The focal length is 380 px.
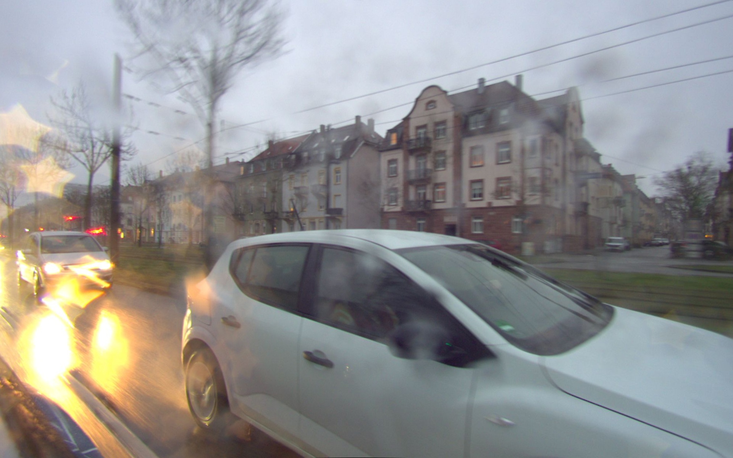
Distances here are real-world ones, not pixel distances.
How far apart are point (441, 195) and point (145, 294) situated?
1401 inches

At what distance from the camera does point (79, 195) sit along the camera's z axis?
199 ft

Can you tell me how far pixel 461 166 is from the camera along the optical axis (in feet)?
132

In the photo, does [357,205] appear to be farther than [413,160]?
Yes

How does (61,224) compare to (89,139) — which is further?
(89,139)

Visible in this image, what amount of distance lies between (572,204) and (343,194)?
27.4 metres

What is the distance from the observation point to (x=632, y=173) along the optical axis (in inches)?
470

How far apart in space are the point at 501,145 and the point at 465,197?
598cm

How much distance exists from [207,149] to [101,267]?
4422 millimetres

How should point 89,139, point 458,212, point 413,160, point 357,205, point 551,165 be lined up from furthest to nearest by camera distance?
point 357,205 > point 413,160 > point 458,212 > point 551,165 > point 89,139

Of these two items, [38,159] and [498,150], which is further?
[498,150]

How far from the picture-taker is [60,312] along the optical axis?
32.4 feet

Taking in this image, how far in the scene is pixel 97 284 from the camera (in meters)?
10.5

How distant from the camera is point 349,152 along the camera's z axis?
5218 centimetres

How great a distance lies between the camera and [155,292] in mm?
9784

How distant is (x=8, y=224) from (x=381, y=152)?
38.7 m

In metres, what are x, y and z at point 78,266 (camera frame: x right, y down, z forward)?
(-7.58, 1.01, 10.21)

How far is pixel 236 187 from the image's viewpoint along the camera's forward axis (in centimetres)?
6974

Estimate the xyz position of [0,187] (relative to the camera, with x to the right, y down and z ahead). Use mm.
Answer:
(-33006, -3530, 34891)

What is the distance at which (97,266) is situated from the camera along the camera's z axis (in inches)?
424

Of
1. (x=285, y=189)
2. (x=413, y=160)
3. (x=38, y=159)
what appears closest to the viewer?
(x=38, y=159)

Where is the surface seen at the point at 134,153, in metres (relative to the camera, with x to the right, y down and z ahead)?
(-11.70, -3.75, 19.70)

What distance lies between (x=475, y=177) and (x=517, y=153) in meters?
4.59
